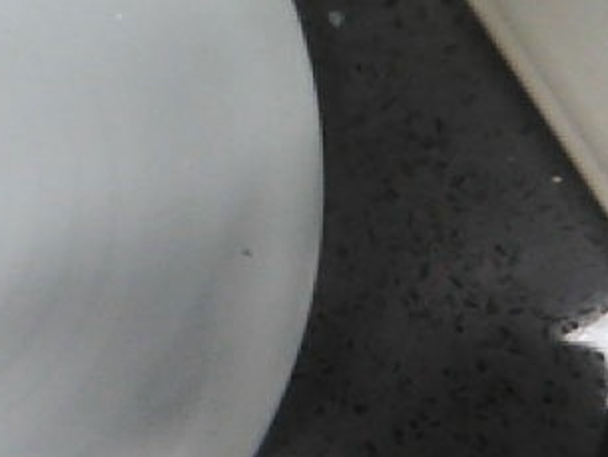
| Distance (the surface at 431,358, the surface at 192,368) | 4 cm |
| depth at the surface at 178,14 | 18 cm |
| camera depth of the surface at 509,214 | 17 cm |
